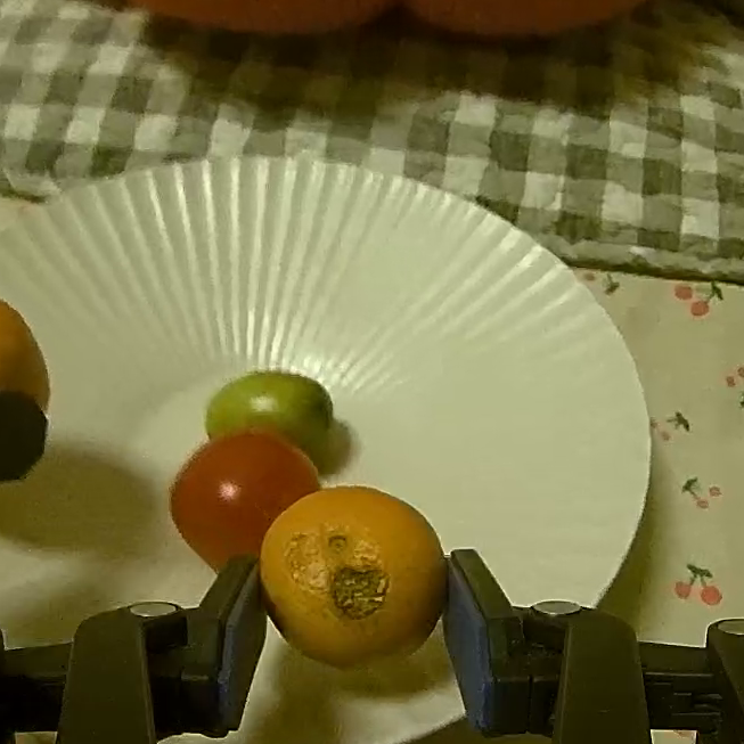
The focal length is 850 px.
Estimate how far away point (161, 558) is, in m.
0.215
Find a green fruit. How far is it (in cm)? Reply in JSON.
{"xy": [287, 406], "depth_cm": 22.7}
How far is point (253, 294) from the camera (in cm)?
27.6
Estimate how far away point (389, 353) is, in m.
0.263
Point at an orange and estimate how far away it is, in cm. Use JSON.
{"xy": [351, 565], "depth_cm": 12.9}
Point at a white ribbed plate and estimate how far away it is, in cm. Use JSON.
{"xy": [483, 385], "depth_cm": 24.5}
